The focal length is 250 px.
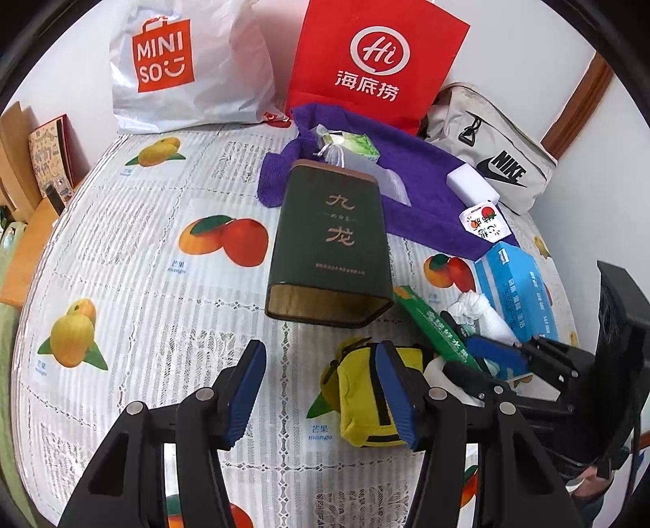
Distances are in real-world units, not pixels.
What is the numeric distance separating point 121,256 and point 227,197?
0.12 m

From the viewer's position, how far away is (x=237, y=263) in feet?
0.66

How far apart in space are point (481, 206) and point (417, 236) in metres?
0.15

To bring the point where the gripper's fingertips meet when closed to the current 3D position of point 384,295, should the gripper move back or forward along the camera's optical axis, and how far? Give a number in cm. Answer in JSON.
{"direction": "forward", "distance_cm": 2.0}

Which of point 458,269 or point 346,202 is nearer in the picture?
point 346,202

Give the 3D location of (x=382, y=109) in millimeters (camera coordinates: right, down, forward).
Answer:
(97, -275, 320)

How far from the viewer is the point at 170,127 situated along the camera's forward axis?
0.835 feet

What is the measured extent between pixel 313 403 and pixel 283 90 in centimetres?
43.2

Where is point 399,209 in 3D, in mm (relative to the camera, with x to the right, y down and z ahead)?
(80, -73, 238)

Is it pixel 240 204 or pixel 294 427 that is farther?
pixel 240 204

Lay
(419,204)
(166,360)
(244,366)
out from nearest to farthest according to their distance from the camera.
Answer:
(244,366) < (166,360) < (419,204)

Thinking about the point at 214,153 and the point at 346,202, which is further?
the point at 214,153

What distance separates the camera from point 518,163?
13.31 inches

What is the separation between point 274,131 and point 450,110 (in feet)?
1.05

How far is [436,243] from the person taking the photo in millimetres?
266

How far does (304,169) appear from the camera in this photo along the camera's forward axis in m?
0.19

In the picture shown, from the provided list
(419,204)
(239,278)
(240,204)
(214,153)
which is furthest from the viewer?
(419,204)

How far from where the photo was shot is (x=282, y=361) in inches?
6.91

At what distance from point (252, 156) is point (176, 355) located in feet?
0.79

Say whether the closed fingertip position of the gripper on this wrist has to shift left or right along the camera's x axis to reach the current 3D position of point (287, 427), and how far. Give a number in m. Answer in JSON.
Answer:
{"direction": "left", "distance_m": 0.023}

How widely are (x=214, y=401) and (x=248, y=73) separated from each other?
34.6 centimetres

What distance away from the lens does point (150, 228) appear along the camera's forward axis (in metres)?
0.20

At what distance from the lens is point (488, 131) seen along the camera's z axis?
0.32 metres

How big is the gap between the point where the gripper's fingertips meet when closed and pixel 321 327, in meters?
0.07

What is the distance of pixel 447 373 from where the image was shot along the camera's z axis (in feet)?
0.52

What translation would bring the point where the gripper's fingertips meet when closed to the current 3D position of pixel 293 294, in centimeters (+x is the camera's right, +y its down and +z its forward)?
(-1.6, -2.7, 2.0)

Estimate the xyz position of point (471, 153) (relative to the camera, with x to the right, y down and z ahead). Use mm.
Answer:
(276, -237, 352)
